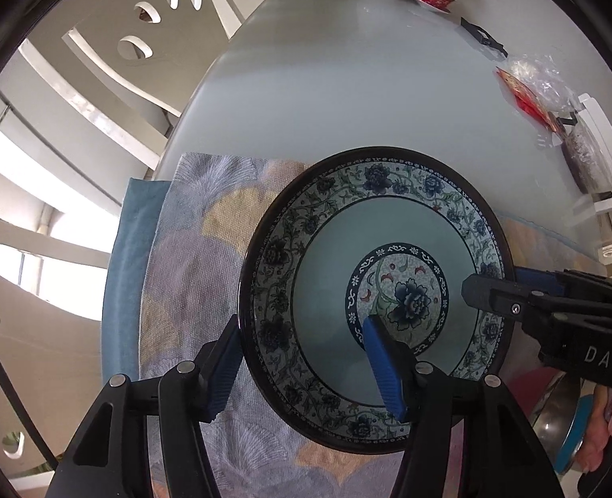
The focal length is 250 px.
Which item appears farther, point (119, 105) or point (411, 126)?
point (411, 126)

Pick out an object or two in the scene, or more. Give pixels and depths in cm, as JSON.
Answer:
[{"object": "patterned placemat", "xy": [194, 278], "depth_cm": 14.6}, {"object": "blue-and-white floral plate", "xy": [371, 298], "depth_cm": 15.0}]

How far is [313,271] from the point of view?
15.1cm

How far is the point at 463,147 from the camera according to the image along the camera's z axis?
8.70 inches

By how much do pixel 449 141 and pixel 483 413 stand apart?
0.857 feet

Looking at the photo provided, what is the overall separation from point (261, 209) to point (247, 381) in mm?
111

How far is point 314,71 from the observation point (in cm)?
22.4

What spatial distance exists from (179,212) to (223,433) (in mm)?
154

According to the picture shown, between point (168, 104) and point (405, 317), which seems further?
point (168, 104)

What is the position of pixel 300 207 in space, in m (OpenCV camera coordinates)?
(-0.003, -0.025, 0.149)

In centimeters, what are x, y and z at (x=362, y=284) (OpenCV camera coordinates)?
(3.6, 2.3, 15.2)

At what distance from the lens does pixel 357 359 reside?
0.139 metres

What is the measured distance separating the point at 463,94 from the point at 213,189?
0.375 metres

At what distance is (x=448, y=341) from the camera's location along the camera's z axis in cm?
14.3

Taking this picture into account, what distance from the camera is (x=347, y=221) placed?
15.7 cm

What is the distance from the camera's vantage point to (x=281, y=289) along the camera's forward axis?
144 millimetres

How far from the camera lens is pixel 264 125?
19.3cm

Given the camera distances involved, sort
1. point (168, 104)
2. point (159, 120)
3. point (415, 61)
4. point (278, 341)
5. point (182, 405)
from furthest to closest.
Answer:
point (159, 120) > point (415, 61) > point (168, 104) > point (278, 341) > point (182, 405)
